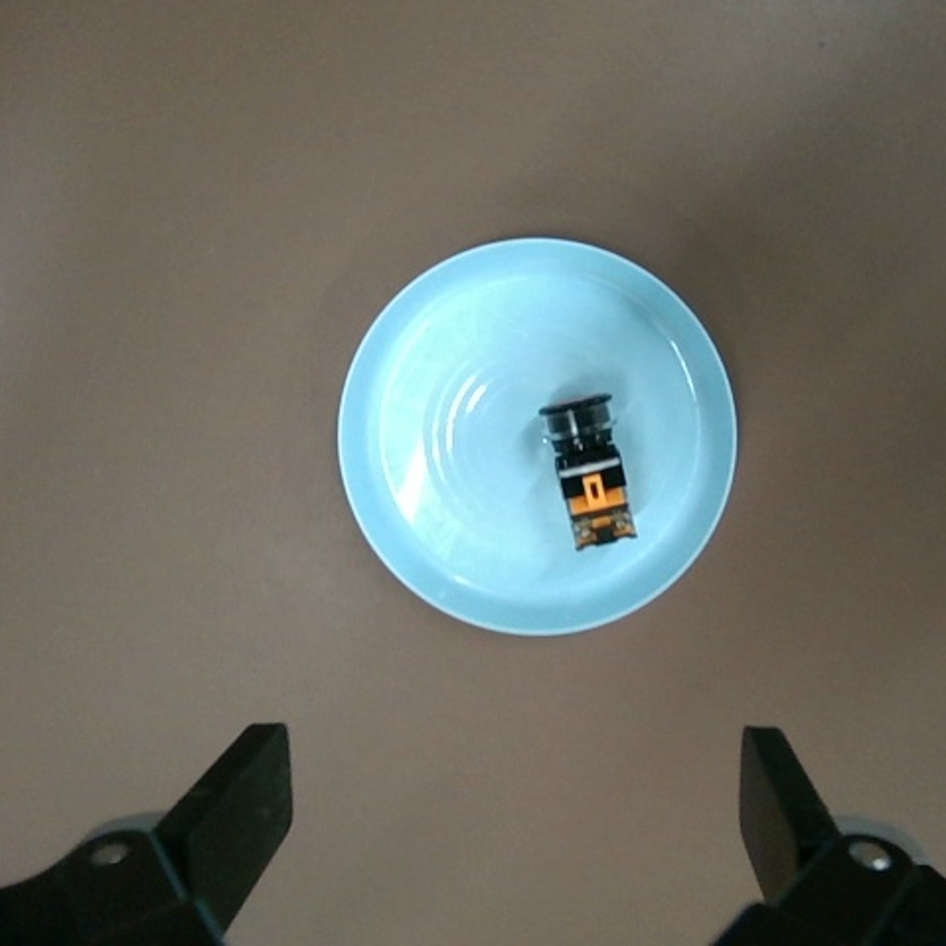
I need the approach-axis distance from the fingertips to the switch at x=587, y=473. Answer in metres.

0.181 metres

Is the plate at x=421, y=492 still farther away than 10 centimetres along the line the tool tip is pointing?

Yep

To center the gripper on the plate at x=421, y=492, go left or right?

Left

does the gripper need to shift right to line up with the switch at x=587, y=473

Yep

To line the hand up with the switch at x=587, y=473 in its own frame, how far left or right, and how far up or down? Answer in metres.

0.020 metres right and 0.050 metres up

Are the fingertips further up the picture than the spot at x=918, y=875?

Yep

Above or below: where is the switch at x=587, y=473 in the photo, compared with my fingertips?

Above

